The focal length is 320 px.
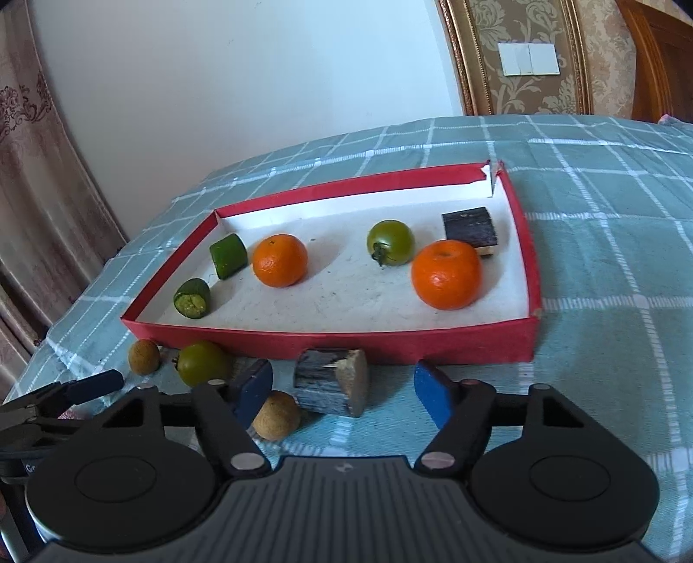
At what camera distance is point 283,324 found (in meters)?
0.222

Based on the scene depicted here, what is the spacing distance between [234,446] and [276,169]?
1.738 ft

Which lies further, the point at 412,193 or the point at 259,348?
the point at 412,193

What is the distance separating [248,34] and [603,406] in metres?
0.968

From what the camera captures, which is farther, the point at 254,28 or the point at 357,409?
the point at 254,28

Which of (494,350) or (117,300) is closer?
(494,350)

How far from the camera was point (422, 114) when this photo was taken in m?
0.761

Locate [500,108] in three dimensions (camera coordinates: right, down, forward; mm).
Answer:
(393, -450, 652)

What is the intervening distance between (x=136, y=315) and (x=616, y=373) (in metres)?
0.356

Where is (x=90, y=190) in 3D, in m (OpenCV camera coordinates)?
(-0.912, -0.353, 0.862)

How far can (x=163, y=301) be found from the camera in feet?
0.929

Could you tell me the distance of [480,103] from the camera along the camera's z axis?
64.7 cm

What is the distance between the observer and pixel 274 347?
18.2 centimetres

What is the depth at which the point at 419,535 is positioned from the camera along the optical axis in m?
0.037

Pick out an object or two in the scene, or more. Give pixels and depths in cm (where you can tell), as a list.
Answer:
- green tomato (201, 363): 18.0 cm
- curtain (30, 195)
- small longan (276, 414): 14.5 cm
- red tray (390, 344): 15.3 cm
- dark chunk (469, 228): 19.4 cm

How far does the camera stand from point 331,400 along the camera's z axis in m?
0.137

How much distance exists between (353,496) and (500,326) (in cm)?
10.9

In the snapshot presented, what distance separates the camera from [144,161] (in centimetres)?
85.7
